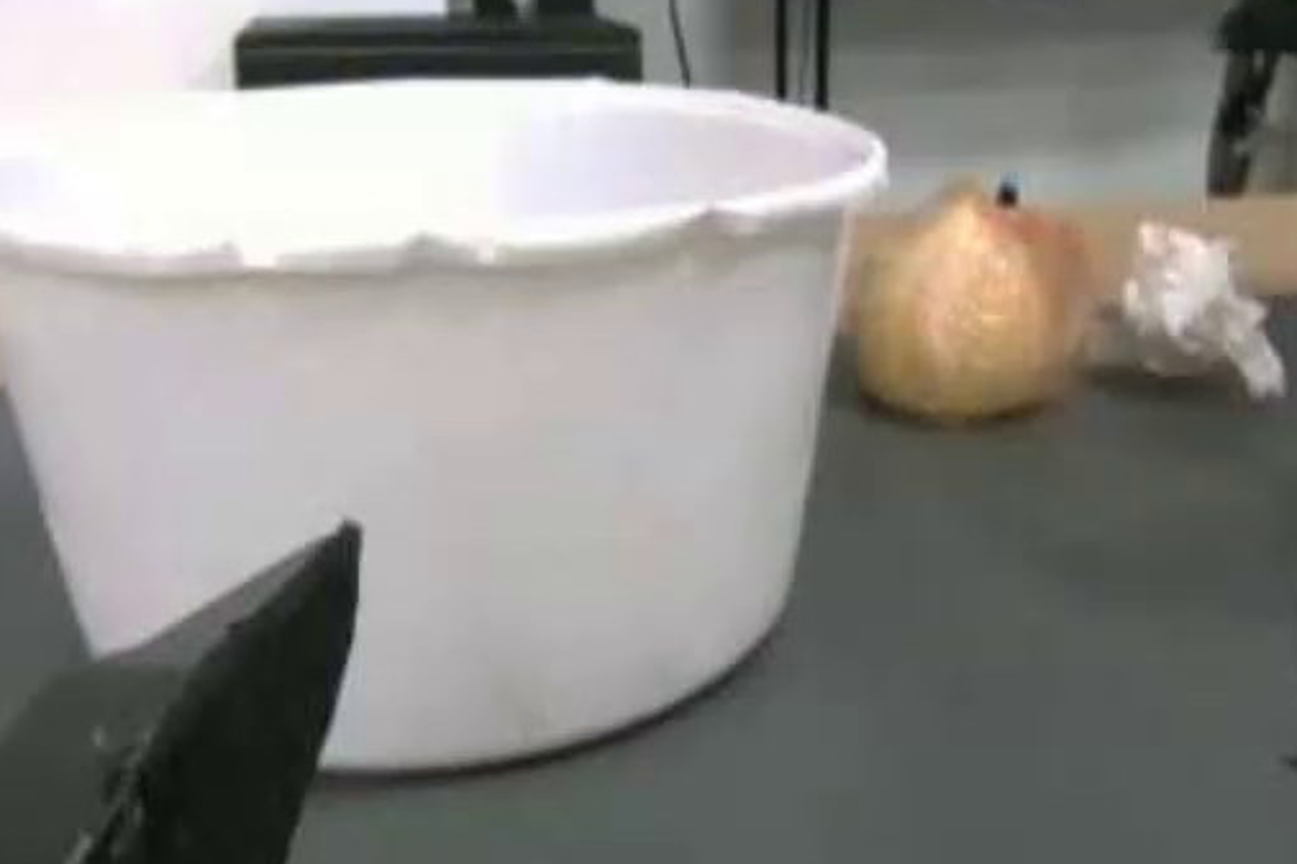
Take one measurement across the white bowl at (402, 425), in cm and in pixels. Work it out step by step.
Physical span ≈ 17.5 cm
Endpoints: (19, 425), (816, 425)
Span in pixels = 816 - 19 = 797 px
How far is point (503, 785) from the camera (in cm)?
27.2
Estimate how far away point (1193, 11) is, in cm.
318.0
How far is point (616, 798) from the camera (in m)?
0.270
